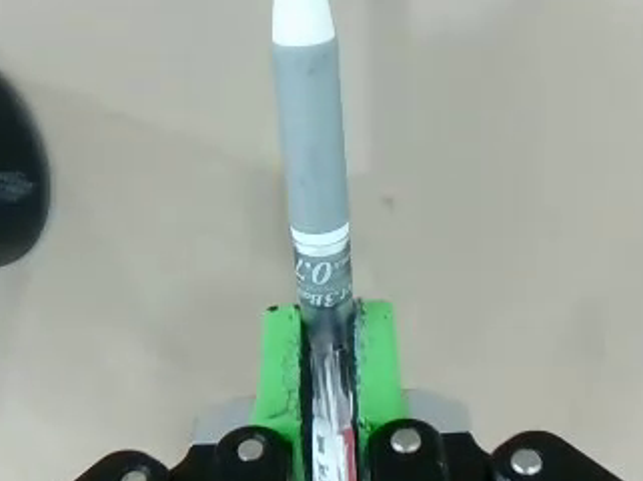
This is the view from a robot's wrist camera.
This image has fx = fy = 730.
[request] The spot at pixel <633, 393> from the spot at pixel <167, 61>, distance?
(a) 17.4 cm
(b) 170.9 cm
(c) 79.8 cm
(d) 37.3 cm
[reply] a
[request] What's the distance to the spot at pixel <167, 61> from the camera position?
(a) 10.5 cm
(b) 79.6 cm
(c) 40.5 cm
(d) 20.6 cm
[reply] d
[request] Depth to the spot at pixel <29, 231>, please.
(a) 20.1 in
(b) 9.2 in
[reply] b
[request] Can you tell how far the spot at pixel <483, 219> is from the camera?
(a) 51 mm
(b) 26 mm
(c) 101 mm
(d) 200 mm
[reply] d
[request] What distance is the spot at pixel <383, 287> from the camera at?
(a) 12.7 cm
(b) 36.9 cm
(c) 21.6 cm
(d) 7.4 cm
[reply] c
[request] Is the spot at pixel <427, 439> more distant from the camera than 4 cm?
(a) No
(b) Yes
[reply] b
